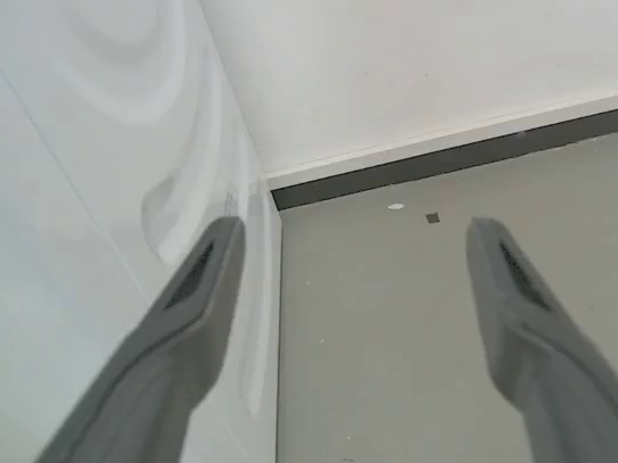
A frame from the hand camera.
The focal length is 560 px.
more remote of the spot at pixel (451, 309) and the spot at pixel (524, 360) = spot at pixel (451, 309)
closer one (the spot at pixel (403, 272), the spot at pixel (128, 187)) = spot at pixel (128, 187)
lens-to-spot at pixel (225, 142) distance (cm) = 65.0
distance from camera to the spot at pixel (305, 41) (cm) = 73.1
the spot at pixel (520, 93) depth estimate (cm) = 77.8
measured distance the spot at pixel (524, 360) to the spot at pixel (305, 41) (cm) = 70.5
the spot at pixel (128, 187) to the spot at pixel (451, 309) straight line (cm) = 42.4
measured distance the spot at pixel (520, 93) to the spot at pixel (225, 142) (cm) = 43.2
